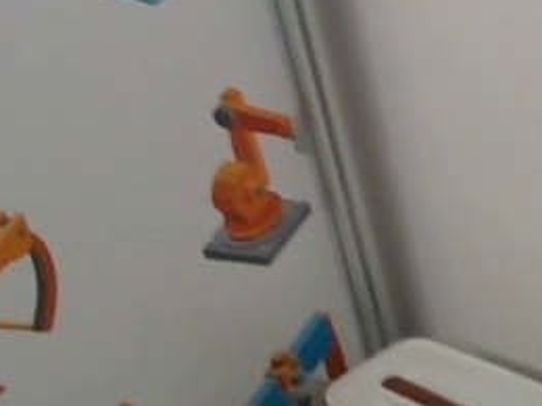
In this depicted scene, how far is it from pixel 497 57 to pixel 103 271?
0.41m

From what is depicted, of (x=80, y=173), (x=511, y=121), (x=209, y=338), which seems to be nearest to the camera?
(x=511, y=121)

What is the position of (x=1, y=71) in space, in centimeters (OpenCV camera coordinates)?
(-23.0, -11.3, 70.9)

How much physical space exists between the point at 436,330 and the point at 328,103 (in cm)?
29.3

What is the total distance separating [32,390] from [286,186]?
0.31m

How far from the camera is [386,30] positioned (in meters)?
0.80

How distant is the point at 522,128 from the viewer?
675 mm

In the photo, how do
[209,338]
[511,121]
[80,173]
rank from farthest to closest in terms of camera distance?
[209,338] > [80,173] > [511,121]

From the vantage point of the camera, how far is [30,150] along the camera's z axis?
0.73 m

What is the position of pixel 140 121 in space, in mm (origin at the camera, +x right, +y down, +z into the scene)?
(-121, -76, 773)

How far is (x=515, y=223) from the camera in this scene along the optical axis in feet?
2.40

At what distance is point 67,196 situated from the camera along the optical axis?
753 mm

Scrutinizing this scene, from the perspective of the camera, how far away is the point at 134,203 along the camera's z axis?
0.78m

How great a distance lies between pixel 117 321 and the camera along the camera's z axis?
31.29 inches

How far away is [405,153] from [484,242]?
0.13m

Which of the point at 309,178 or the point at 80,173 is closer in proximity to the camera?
the point at 80,173

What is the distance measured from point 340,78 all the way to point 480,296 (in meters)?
0.27

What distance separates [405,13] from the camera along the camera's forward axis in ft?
2.50

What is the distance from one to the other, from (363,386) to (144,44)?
0.37 meters

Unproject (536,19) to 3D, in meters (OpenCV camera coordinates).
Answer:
(0.205, -0.141, 0.616)

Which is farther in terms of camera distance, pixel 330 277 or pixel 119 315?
pixel 330 277

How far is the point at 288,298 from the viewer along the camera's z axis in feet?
2.88

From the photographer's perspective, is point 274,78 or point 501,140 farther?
point 274,78
